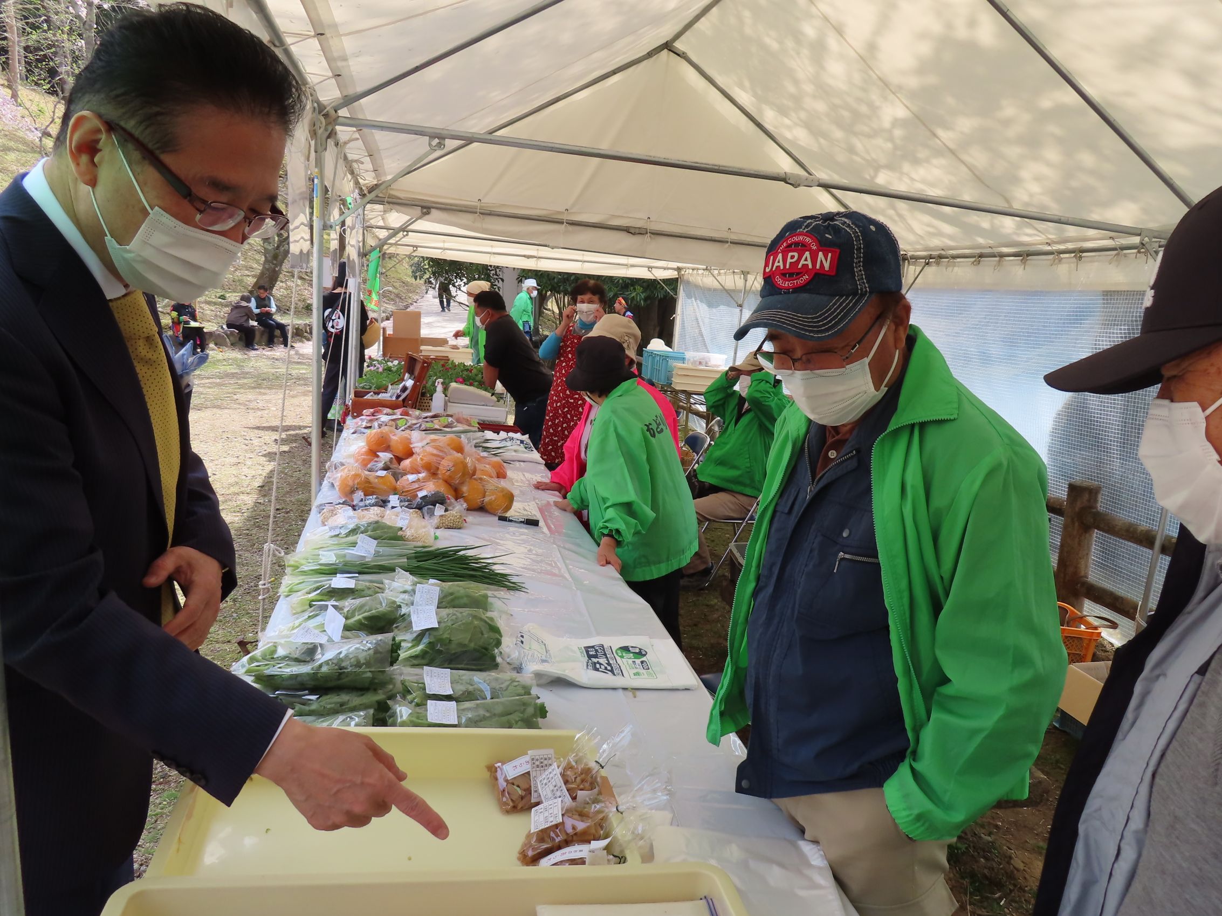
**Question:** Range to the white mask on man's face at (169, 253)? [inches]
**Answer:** 30.6 in

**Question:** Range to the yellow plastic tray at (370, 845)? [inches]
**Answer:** 34.7 in

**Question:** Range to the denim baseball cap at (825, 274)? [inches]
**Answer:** 39.2 in

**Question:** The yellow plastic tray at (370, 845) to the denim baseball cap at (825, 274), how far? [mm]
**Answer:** 747 mm

